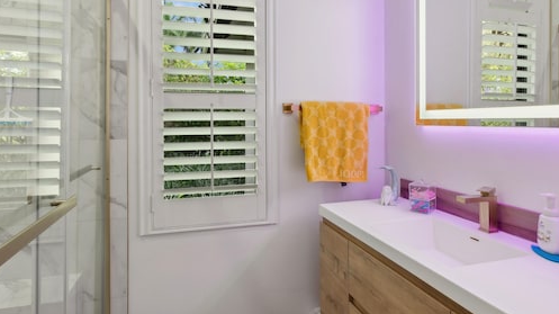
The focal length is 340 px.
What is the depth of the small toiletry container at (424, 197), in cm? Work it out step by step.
Edges: (421, 181), (421, 213)
Actual size: about 14.2 cm
Apparent size = 213 - 181 = 32 px
Distance from the camera = focal length * actual size / apparent size = 340 * 14.2 / 32 = 150.9 cm
